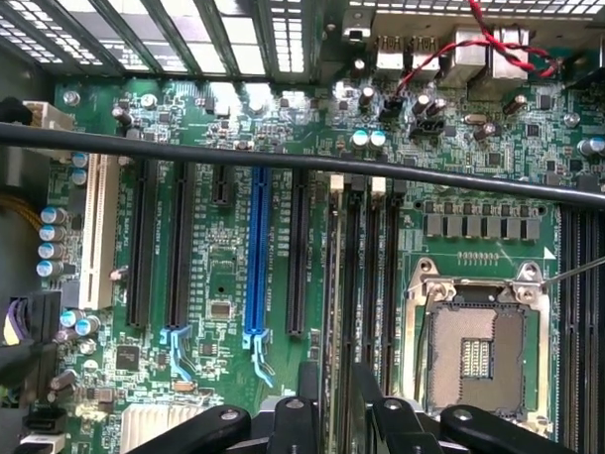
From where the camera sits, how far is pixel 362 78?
0.691 feet

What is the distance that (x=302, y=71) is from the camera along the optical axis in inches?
7.82

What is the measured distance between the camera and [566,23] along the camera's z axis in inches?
6.99

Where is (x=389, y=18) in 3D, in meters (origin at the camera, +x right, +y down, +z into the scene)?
(0.040, -0.096, 0.179)

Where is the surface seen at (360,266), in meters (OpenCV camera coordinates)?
(0.030, 0.021, 0.204)

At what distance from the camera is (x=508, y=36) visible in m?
0.180

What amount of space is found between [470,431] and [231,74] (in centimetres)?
18.9

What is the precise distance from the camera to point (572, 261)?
0.202 meters

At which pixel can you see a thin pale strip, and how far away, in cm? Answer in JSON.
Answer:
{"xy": [334, 285], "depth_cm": 20.4}

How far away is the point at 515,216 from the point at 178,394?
20.1cm

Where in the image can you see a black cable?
(288, 158)

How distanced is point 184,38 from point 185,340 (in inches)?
5.79

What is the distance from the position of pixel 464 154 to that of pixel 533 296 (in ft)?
0.270

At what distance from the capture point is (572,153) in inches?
8.16

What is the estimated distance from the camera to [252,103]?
0.211m

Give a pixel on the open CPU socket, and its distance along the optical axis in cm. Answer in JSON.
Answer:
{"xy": [477, 345], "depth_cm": 20.1}

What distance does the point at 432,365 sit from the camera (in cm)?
20.1
